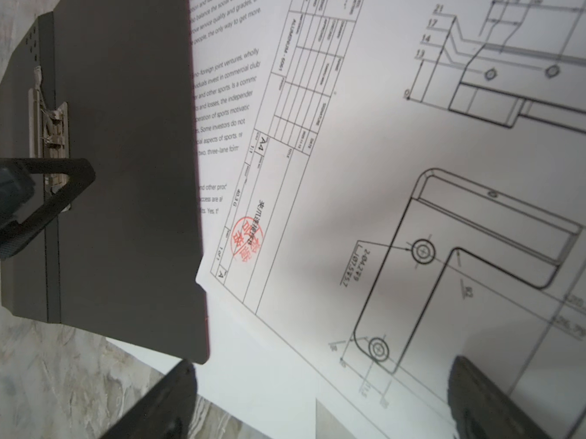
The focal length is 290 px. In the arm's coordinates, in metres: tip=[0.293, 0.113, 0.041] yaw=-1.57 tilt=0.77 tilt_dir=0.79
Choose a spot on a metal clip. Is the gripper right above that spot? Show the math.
Metal clip: pixel (51, 126)
Where the gripper would land: (356, 346)
Error right in the image: about -0.327 m
Error up in the image: about 0.135 m
Image right, in the arm's axes = (cos(yaw), sin(yaw)) = (cos(-1.57), sin(-1.57)) = (0.001, -1.000)
Image up, in the arm's axes = (-sin(yaw), cos(yaw)) = (1.000, 0.001)
Move = error right * image right + error up * image up = -0.327 * (0.001, -1.000) + 0.135 * (1.000, 0.001) = (0.135, 0.327) m
New position = tip + move = (0.293, 0.113) + (0.135, 0.327) = (0.428, 0.440) m
Length of the move = sqrt(0.135^2 + 0.327^2) = 0.354 m
Lined up (within 0.02 m)? 0.354 >= 0.02, so no
